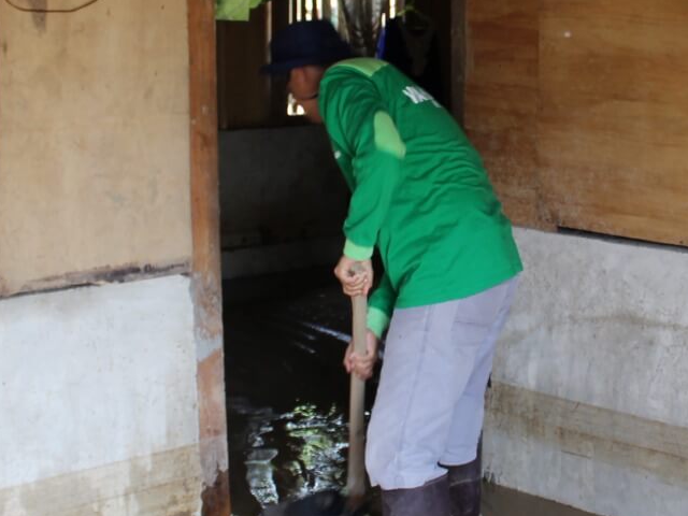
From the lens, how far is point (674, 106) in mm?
4348

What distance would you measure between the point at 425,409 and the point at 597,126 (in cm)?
139

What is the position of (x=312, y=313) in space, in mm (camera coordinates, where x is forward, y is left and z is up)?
(7686, 179, -323)

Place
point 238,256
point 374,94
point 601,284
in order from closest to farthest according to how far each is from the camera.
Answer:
point 374,94
point 601,284
point 238,256

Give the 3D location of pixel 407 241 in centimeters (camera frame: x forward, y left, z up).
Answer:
(380, -19, 5)

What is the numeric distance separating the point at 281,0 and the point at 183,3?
6.00m

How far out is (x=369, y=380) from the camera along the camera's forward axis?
250 inches

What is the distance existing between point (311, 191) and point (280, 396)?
10.9 ft

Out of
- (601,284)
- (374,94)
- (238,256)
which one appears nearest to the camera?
(374,94)

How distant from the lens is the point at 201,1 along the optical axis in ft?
13.7

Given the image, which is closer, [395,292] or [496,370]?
[395,292]

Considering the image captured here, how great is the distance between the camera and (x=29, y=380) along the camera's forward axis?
3.96 metres

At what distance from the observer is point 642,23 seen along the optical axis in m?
4.40

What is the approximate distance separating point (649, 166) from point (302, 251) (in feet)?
16.0

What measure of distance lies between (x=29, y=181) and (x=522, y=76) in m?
1.89

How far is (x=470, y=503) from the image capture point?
169 inches

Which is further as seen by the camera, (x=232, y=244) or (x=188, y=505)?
(x=232, y=244)

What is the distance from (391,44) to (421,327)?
20.1 ft

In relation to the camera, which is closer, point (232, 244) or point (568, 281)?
point (568, 281)

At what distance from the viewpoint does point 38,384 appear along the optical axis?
398 cm

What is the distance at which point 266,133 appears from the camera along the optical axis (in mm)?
9129

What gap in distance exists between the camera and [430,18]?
417 inches

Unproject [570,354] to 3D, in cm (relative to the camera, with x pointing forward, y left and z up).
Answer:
(474, -84, -36)
